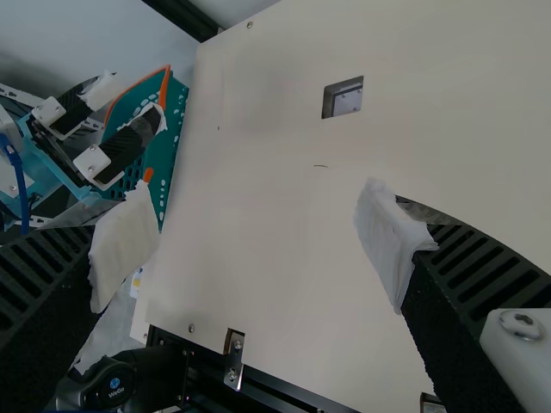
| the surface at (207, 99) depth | 685 mm |
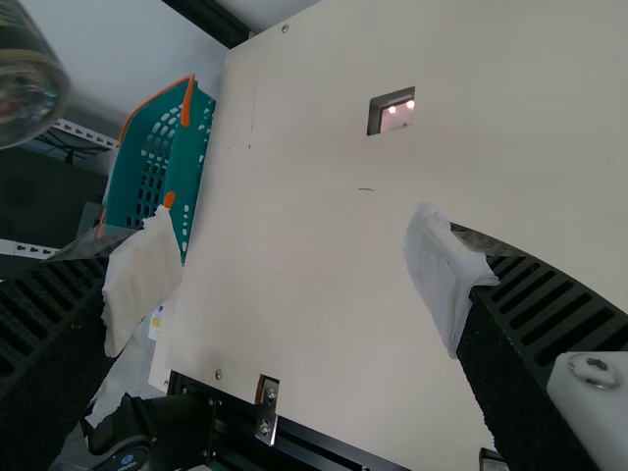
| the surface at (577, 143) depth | 328 mm |
